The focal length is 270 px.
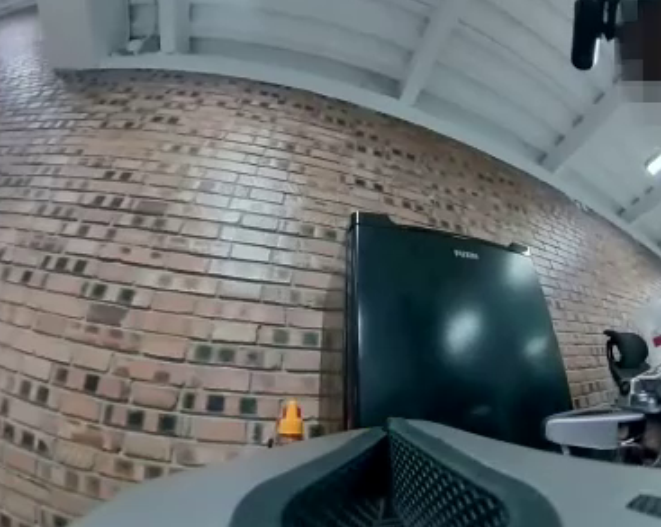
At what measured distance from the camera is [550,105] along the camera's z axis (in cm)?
159.5

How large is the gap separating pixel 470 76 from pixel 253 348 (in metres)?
2.149

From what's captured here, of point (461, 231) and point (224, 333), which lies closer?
point (224, 333)

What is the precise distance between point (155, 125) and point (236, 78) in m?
0.576

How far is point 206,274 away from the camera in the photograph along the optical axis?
749 mm

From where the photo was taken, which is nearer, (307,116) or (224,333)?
(224,333)

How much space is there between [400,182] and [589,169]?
7.866 feet

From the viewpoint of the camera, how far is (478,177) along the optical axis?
54.63 inches

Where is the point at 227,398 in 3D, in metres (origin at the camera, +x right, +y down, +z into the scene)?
(-0.251, 0.310, 0.592)

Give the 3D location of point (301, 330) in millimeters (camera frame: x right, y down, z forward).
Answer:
(-80, 176, 717)

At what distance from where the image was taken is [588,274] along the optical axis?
121.4 centimetres

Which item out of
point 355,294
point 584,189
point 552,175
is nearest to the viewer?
point 355,294

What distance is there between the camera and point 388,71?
170.3cm

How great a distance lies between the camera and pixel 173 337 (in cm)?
64.2

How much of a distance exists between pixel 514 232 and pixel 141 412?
63.39 inches

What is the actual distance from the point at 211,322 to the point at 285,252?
0.962 ft

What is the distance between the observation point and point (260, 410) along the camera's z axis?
58.8 cm

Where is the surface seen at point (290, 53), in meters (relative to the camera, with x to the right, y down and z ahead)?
(-0.311, -1.416, 1.643)

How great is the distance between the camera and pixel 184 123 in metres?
1.077

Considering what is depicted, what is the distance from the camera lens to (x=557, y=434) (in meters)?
0.174

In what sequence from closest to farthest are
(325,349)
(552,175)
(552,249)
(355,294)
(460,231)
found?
(355,294) → (325,349) → (460,231) → (552,249) → (552,175)

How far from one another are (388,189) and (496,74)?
145.9 centimetres

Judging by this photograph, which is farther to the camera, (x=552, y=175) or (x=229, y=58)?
(x=552, y=175)
